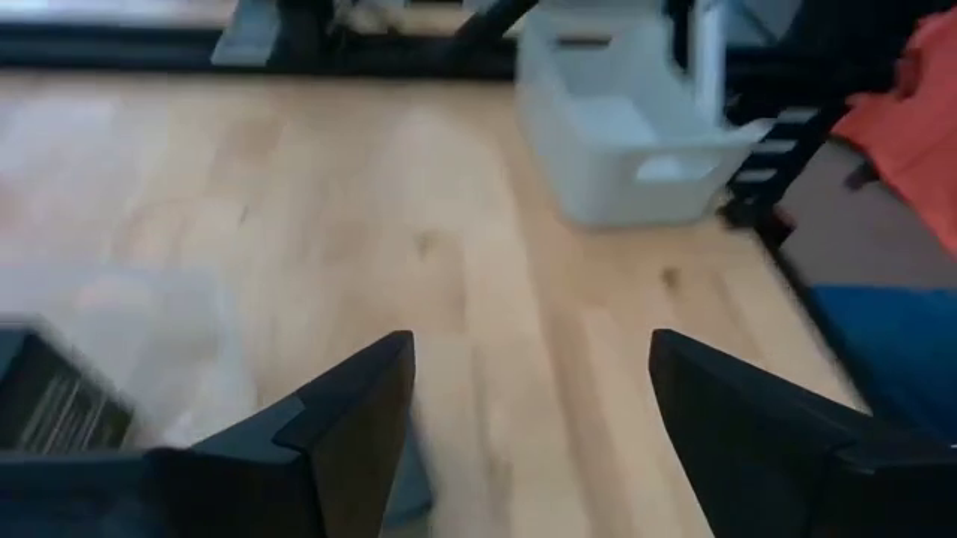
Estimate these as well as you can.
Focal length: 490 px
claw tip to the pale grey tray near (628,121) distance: 41.6 centimeters
